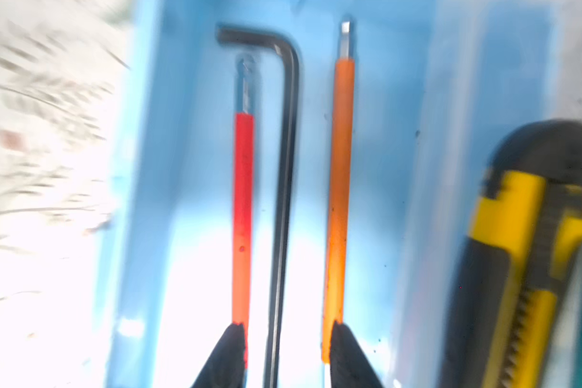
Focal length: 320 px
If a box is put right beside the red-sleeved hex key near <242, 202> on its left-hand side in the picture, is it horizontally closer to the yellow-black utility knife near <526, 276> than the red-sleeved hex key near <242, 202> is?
no
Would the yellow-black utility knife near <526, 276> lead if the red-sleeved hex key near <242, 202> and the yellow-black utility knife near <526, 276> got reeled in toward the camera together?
yes
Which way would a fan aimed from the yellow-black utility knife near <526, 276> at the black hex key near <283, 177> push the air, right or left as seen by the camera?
left
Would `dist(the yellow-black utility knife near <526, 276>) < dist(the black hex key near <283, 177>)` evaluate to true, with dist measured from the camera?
yes
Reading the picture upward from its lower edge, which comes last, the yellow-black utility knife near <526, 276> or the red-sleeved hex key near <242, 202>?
the red-sleeved hex key
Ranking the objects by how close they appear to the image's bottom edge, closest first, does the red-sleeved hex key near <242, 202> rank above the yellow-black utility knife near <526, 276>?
no
